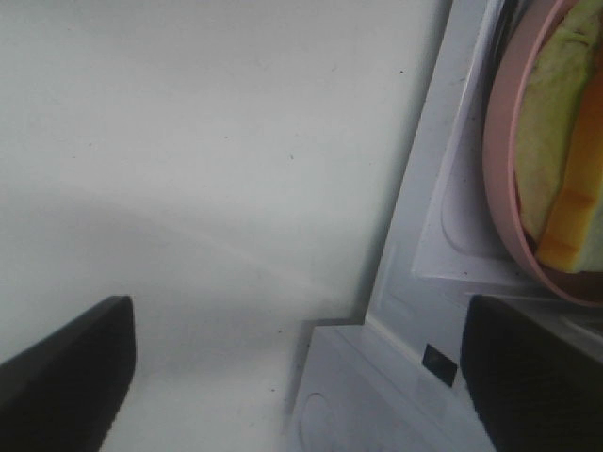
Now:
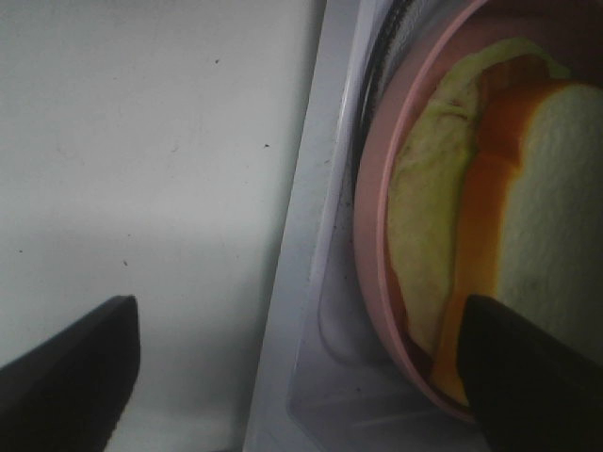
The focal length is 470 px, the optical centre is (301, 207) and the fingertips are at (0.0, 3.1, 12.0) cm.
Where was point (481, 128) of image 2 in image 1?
[600, 53]
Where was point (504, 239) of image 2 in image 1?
out of view
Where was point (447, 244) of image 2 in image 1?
[560, 150]
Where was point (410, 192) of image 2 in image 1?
[533, 105]
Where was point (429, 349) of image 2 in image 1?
[535, 235]
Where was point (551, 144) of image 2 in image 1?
out of view
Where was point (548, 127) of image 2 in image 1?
out of view
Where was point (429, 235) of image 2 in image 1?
[546, 142]
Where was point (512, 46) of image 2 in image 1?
out of view
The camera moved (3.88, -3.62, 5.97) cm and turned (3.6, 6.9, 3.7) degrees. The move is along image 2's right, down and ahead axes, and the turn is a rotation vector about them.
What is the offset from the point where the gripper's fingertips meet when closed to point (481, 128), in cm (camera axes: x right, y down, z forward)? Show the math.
Same point in image 1: (600, 53)
Lens distortion: small
Without the rotation = (600, 53) rotated by (-3.6, -6.9, -3.7) degrees = (513, 78)
Shift in y = 78 - 128 = -50 px
Pixels from centre = 78 - 207 = -129 px
Depth = (focal length · move down - pixels from centre · move ahead) / shift = (470 · (-3.62) - (-129) · 5.97) / (-50) = (-1701.4 - (-770.13)) / (-50) = -931.27 / (-50) = 18.6 cm
Right of the camera = (x - centre x) · depth / focal length = (481 - 301) · 18.6 / 470 = 7.1 cm
Down from the camera = (y - centre y) · depth / focal length = (128 - 207) · 18.6 / 470 = -3.1 cm
Offset = (right, down, depth) - fingertips = (7.1, -3.1, 18.6) - (0.0, 3.1, 12.0) = (7.1, -6.2, 6.6) cm
Is that point where the fingertips would close? no
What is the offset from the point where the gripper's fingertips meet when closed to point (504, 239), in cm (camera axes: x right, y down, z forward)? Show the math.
Same point in image 1: out of view, so can't triangulate
Depth ≈ 17.9 cm
Right of the camera = (x - centre x) · depth / focal length = (504 - 301) · 17.9 / 470 = 7.7 cm
Down from the camera = (y - centre y) · depth / focal length = (239 - 207) · 17.9 / 470 = 1.2 cm
Offset = (right, down, depth) - fingertips = (7.7, 1.2, 17.9) - (0.0, 3.1, 12.0) = (7.7, -1.9, 5.9) cm
Is that point where the fingertips would close? no
